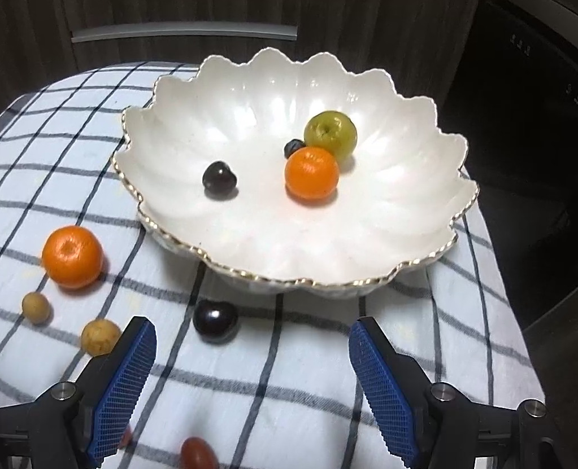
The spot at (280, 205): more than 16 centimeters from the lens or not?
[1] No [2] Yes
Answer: 2
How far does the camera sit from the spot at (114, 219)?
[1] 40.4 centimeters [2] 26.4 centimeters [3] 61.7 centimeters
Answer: 2
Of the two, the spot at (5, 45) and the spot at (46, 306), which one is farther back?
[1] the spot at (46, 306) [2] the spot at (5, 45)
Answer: 2
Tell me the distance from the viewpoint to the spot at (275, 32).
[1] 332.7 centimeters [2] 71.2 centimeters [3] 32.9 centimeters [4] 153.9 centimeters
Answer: 2
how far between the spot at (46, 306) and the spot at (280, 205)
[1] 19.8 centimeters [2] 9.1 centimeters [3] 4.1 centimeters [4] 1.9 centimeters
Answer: 1
